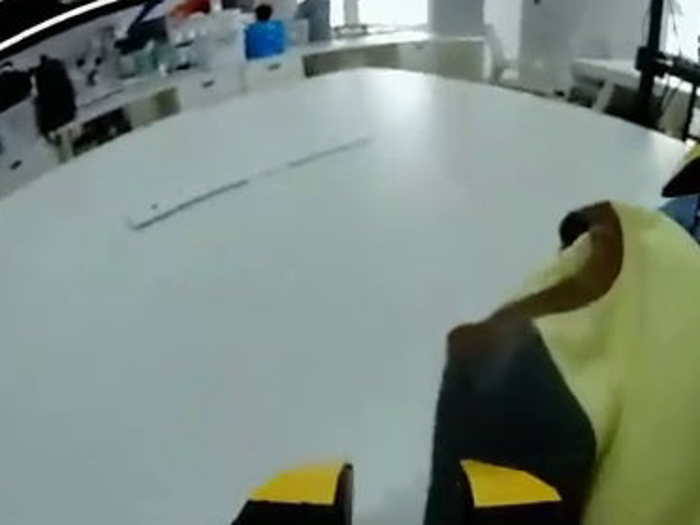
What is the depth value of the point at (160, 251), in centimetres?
It's 30.4 cm away.
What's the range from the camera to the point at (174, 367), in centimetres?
19.7 cm, roughly.
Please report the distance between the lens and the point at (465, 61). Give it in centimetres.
Depth: 294.0 cm.
